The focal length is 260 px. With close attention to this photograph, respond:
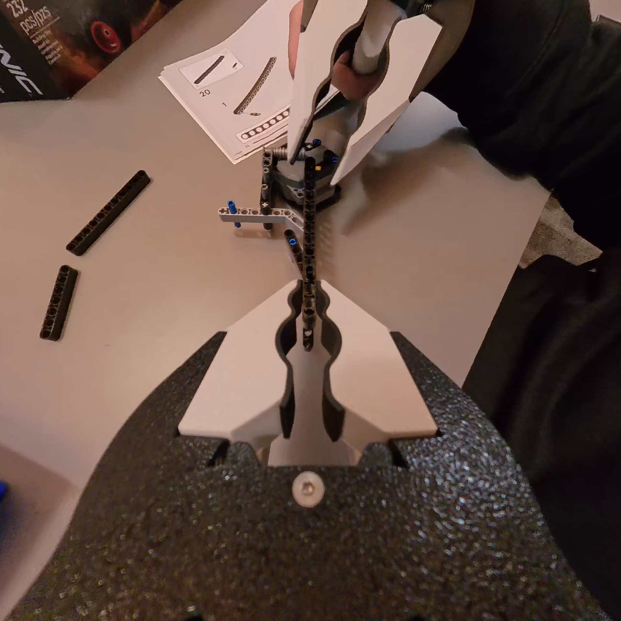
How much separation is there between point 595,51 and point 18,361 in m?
0.481

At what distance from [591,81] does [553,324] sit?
193 mm

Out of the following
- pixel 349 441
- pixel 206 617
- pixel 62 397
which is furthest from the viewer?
pixel 62 397

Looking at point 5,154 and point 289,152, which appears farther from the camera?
point 5,154

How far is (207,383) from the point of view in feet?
0.250

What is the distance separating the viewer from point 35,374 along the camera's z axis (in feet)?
0.587

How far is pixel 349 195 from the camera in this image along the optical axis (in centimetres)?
24.1

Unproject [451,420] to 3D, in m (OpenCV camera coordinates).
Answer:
(0.036, 0.028, 0.067)

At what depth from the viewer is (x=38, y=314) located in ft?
0.621

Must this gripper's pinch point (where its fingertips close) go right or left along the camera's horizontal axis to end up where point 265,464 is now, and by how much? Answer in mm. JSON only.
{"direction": "left", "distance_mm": 31}

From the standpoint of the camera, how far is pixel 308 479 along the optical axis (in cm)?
5.2

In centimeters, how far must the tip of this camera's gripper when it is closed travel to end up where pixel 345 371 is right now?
8.0

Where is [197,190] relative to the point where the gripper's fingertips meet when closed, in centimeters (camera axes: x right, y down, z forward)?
(-9.9, -9.0, 7.5)

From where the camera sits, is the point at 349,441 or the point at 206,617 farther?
the point at 349,441

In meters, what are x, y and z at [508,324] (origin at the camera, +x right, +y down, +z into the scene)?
(0.183, 0.013, 0.241)

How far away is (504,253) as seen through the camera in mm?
240

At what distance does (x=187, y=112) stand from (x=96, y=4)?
10.3 cm

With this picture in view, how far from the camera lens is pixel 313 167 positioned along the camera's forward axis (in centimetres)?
18.0

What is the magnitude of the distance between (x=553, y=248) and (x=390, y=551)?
155.9cm

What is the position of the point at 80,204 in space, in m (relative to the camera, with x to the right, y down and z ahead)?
(-0.189, -0.087, 0.214)

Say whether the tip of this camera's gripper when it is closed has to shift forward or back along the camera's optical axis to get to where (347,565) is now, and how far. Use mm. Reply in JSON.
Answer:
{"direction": "back", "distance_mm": 112}

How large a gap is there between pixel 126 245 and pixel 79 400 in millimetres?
118

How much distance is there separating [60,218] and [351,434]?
27.5 centimetres

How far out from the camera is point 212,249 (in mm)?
215

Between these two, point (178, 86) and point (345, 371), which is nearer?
point (345, 371)

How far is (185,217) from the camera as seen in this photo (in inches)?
8.67

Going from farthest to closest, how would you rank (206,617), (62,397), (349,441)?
(62,397) > (349,441) > (206,617)
